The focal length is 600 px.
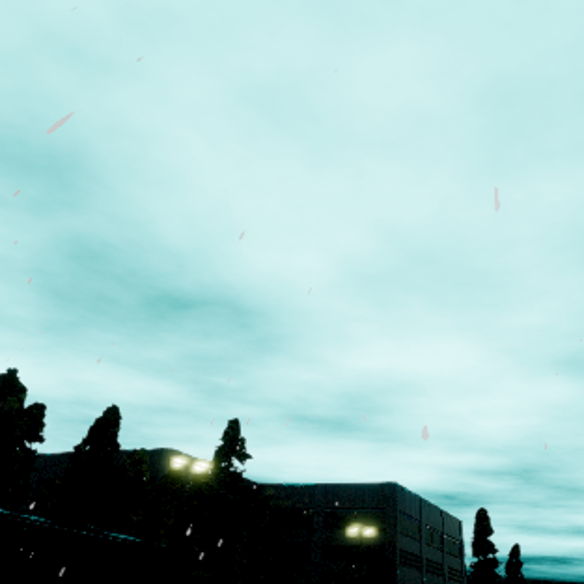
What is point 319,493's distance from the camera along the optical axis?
222ft

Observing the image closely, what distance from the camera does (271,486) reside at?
71031 millimetres

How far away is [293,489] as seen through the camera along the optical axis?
69520 millimetres

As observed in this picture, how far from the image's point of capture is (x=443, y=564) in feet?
243

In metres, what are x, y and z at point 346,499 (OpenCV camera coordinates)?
(5.96, 20.65, 66.19)

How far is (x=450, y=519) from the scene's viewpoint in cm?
7930

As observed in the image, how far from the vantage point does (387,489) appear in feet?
211

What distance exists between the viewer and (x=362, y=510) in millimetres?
64828

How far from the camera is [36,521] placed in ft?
57.9

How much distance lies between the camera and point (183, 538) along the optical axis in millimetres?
43433
